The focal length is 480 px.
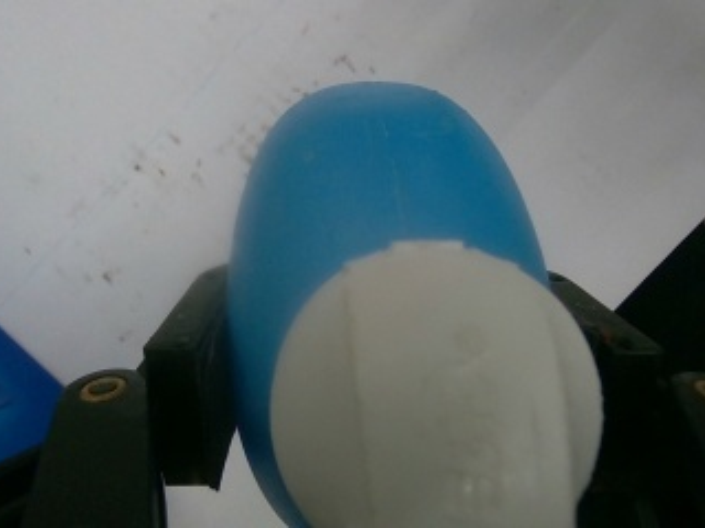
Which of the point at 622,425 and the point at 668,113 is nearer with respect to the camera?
the point at 622,425

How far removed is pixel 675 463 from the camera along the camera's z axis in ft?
0.214

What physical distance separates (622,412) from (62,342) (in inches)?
13.36

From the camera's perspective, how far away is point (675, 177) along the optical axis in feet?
1.056

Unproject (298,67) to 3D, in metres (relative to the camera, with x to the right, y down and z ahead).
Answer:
(-0.036, -0.131, 0.317)

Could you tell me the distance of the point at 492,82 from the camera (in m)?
0.319

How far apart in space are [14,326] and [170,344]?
317mm

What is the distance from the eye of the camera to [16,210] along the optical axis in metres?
0.313

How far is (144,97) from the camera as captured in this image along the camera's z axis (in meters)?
0.314

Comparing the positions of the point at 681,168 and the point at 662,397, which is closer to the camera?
the point at 662,397

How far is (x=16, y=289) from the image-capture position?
12.33 inches

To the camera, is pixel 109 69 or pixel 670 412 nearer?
pixel 670 412

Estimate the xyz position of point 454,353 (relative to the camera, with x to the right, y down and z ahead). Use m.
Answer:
(0.011, 0.010, 0.055)

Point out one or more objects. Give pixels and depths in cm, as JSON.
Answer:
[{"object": "rounded white cap", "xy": [437, 386], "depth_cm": 5.3}]

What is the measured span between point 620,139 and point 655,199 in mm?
46

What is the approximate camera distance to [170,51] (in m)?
0.314

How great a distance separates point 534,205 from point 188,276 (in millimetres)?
235

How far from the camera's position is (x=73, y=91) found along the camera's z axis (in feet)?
1.027
